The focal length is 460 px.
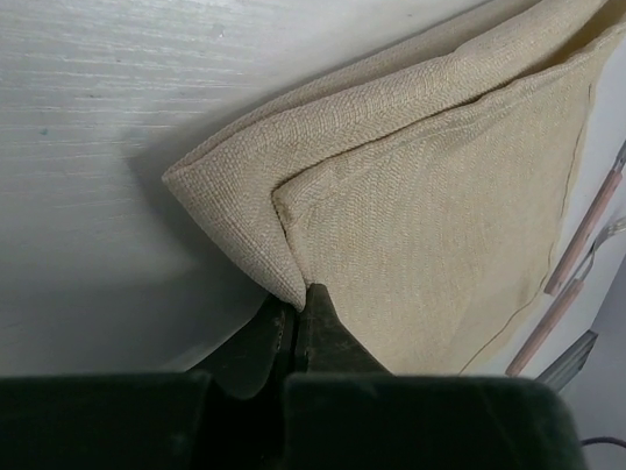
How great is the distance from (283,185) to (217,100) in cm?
3.1

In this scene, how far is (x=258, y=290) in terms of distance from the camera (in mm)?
142

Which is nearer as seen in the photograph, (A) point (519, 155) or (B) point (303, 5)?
(B) point (303, 5)

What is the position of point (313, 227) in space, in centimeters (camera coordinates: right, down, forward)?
(0.0, -0.2, 14.2)

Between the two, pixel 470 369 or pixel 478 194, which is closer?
pixel 478 194

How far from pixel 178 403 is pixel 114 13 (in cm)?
7.9

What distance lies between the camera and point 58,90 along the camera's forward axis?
8.4 centimetres

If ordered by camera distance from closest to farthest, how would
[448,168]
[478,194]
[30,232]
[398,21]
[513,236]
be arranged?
1. [30,232]
2. [398,21]
3. [448,168]
4. [478,194]
5. [513,236]

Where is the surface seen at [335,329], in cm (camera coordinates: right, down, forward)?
(0.5, 2.1, 9.9)

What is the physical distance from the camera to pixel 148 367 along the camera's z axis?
125mm

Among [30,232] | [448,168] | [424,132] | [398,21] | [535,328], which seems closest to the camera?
[30,232]

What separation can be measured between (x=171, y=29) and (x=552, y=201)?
270 mm

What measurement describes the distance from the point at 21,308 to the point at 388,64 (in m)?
0.115

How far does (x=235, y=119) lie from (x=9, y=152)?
0.158 feet

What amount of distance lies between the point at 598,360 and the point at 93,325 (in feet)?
2.543

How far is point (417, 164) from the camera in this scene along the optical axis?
0.165 meters

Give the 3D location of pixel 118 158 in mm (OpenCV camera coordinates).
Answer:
(-41, -16, 96)

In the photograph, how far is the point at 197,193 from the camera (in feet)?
0.347

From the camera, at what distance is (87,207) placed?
0.096 meters

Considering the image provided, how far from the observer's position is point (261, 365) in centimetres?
8.0

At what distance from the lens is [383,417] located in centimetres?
3.2

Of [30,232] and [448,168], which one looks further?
[448,168]

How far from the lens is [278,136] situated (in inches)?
4.58
